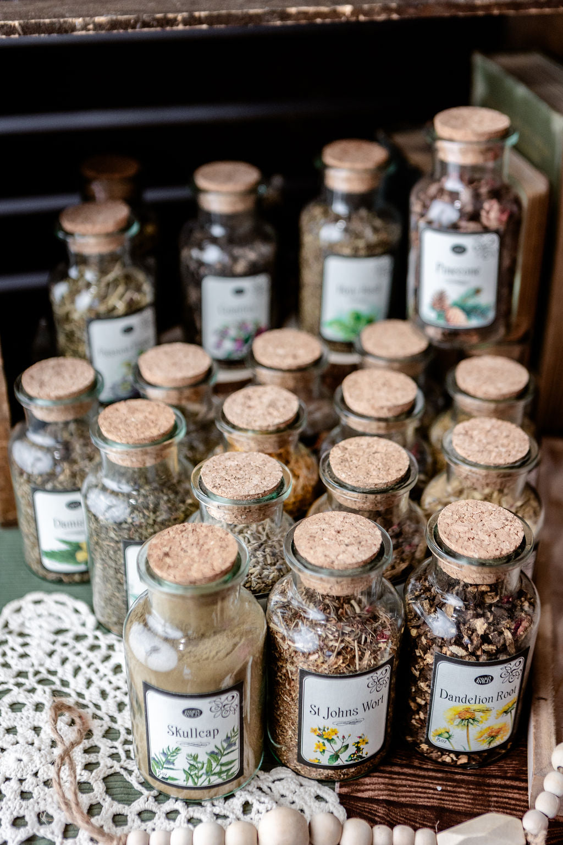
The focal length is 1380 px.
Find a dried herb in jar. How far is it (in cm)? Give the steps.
Position in the image: (468, 635)
Edge pixels: (458, 764), (481, 503)
Size in the image = √((481 − 458)² + (764 − 503)²) = 262 px
Actual size ≈ 11.7 cm
Depth = focal length × actual size ÷ size in the image = 1380 × 11.7 ÷ 262 = 61.6 cm
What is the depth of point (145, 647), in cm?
59.9
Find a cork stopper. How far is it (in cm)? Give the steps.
Position in the image: (192, 553)
Edge pixels: (147, 556), (237, 552)
Size in the image = √((237 − 147)² + (556 − 552)²) = 90 px
Actual size ≈ 3.9 cm
Depth = focal length × actual size ÷ size in the image = 1380 × 3.9 ÷ 90 = 59.8 cm
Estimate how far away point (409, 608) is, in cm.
62.7
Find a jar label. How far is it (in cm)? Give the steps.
Position in the image: (343, 717)
Edge pixels: (304, 764), (391, 657)
Size in the image = √((391 − 304)² + (764 − 657)²) = 138 px
Actual size ≈ 6.2 cm
Depth = focal length × actual size ÷ size in the image = 1380 × 6.2 ÷ 138 = 62.0 cm
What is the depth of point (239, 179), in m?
0.789
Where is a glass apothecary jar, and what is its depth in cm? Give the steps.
Position in the image: (197, 664)
Edge pixels: (192, 525), (199, 799)
Size in the image = √((199 − 192)² + (799 − 525)²) = 274 px
Actual size ≈ 11.9 cm
Depth = focal length × actual size ÷ size in the image = 1380 × 11.9 ÷ 274 = 59.9 cm
